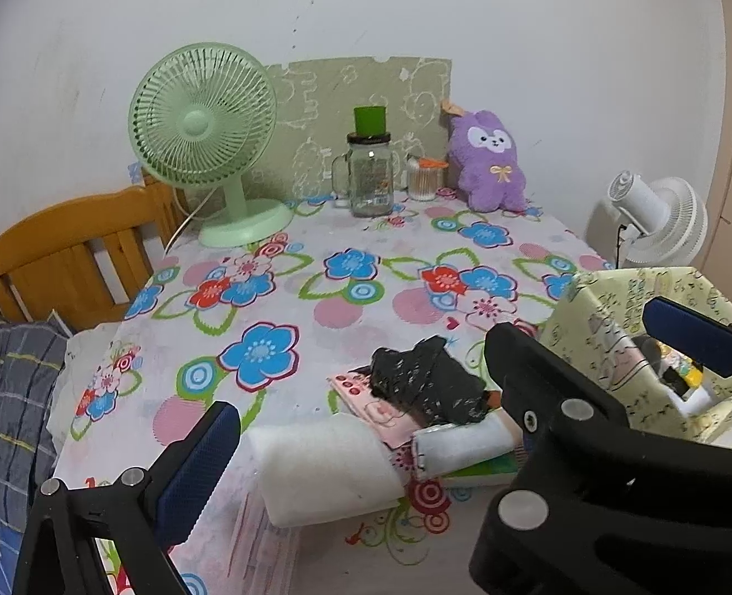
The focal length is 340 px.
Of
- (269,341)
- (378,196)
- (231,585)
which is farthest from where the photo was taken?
(378,196)

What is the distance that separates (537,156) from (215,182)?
0.68 m

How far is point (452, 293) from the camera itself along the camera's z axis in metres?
0.38

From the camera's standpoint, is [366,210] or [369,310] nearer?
[369,310]

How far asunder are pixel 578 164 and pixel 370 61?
558 mm

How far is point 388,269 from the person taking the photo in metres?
0.43

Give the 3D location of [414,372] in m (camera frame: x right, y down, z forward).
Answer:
(0.033, 0.052, 0.232)

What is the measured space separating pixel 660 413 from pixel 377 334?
258mm

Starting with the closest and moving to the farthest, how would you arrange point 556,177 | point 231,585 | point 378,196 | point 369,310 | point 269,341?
point 231,585 → point 269,341 → point 369,310 → point 378,196 → point 556,177

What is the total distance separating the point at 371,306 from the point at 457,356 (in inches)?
4.45

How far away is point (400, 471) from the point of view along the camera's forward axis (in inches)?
8.58

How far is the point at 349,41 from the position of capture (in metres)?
0.51

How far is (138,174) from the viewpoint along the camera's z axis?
1.874 ft

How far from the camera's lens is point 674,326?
3.99 inches

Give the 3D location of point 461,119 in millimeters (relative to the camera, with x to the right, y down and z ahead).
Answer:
(182, -350, 586)

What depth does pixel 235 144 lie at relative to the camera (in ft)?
1.33

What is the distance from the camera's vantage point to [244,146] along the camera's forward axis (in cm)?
41.8

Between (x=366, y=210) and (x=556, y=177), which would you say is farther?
(x=556, y=177)

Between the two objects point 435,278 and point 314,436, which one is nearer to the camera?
point 314,436

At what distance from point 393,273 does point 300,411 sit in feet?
0.72

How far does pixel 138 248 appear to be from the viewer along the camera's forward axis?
0.64m

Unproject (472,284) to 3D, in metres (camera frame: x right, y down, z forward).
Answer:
(0.128, -0.016, 0.399)

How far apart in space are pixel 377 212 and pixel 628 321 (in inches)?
16.57
